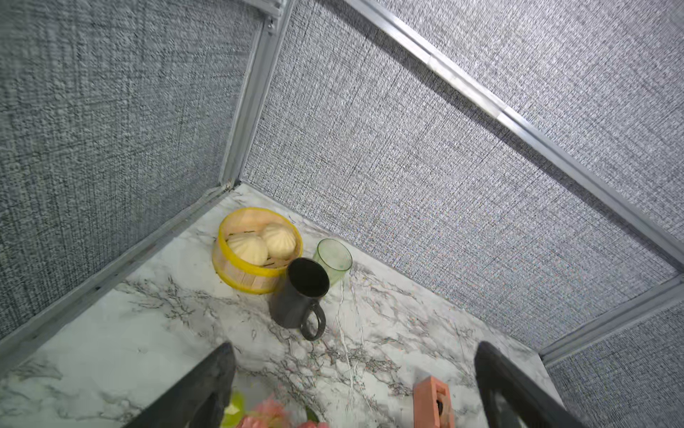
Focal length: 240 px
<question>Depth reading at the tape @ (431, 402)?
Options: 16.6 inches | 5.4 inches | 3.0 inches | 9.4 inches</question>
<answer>16.6 inches</answer>
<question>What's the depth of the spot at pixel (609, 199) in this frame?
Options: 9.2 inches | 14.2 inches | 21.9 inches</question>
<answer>21.9 inches</answer>
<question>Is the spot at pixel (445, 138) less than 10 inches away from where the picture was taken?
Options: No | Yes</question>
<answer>No</answer>
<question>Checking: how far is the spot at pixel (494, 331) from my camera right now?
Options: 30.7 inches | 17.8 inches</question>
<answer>30.7 inches</answer>
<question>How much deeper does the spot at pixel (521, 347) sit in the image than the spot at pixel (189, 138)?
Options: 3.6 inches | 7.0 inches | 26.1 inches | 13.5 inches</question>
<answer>13.5 inches</answer>
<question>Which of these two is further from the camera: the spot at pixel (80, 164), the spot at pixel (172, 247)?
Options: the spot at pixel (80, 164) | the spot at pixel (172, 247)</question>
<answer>the spot at pixel (172, 247)</answer>
